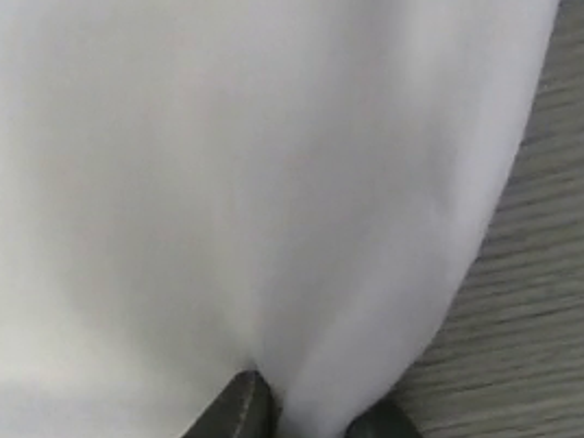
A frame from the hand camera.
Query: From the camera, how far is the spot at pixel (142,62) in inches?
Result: 5
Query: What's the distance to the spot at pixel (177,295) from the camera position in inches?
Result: 6
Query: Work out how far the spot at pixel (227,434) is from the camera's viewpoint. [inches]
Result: 4
